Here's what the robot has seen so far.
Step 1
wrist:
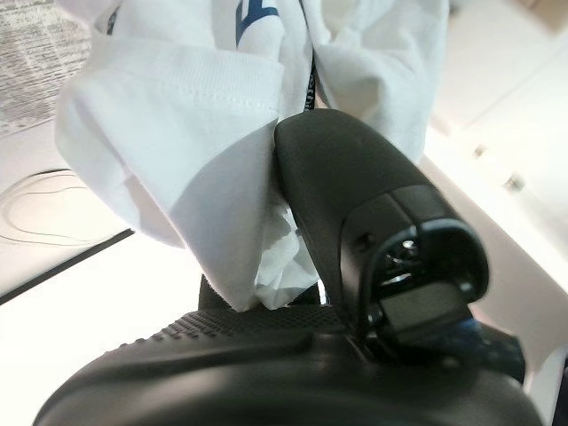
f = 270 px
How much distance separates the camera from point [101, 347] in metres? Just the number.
1.94
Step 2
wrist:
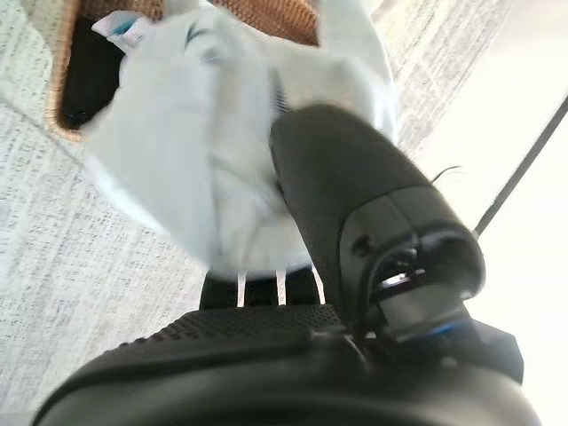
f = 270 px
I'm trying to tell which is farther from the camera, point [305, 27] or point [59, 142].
point [59, 142]
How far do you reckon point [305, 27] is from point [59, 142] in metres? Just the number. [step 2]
0.61
